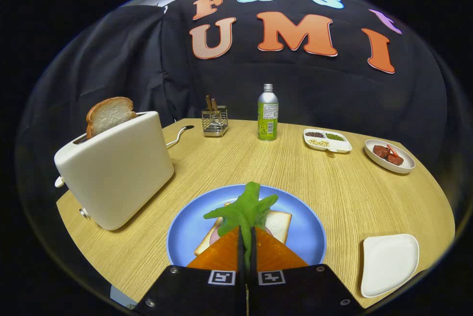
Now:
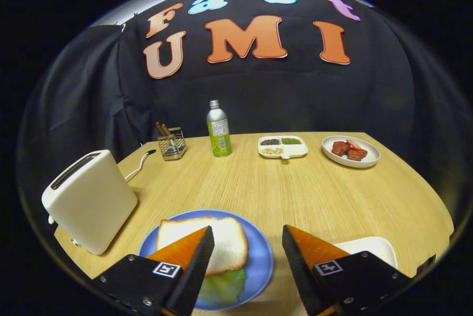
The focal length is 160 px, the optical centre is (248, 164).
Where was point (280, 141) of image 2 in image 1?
[324, 135]
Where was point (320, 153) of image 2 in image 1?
[362, 153]
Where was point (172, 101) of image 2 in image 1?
[216, 82]
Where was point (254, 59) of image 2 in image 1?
[304, 54]
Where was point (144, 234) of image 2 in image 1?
[179, 209]
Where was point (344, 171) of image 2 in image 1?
[383, 173]
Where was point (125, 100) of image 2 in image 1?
[165, 76]
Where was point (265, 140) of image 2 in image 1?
[309, 132]
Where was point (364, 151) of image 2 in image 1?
[401, 159]
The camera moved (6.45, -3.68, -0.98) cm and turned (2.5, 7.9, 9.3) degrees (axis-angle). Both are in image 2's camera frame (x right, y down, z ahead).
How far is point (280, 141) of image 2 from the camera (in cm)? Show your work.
Same point in image 1: (324, 135)
Lens distortion: too large to triangulate
Estimated depth ≈ 57.4 cm
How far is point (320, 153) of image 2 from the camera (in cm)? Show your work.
Same point in image 1: (362, 153)
Lens distortion: too large to triangulate
Estimated depth ≈ 49.0 cm
